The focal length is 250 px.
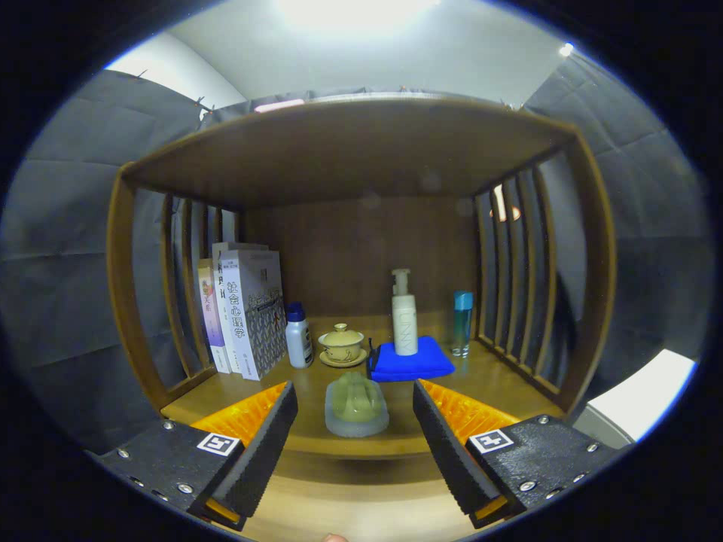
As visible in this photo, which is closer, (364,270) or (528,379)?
(528,379)

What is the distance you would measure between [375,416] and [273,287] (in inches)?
13.01

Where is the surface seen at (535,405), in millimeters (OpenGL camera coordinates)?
(234, -197, -213)

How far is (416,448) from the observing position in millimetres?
189

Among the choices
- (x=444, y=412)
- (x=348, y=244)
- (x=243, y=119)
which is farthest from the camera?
(x=348, y=244)

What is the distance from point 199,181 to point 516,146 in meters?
0.42

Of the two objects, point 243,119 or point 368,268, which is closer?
point 243,119

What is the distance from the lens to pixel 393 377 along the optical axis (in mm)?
351

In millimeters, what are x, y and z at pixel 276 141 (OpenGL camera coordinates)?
(-88, 159, -215)

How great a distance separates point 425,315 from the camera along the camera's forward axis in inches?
20.17

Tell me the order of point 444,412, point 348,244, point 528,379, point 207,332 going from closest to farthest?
point 444,412 < point 528,379 < point 207,332 < point 348,244

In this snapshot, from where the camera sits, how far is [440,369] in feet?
1.15

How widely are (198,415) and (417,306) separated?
46.9 centimetres

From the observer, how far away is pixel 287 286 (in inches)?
20.59

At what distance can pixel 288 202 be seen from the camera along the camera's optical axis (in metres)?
0.49

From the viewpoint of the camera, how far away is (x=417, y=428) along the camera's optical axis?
22.6 cm

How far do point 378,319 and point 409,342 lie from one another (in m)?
0.11

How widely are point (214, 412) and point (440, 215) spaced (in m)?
0.57

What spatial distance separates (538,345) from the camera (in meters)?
0.27

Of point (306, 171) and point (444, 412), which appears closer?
point (444, 412)

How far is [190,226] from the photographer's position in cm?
33.4

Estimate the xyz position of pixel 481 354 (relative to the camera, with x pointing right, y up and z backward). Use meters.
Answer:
(0.235, -0.182, -0.413)

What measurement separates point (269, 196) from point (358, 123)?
0.29 metres
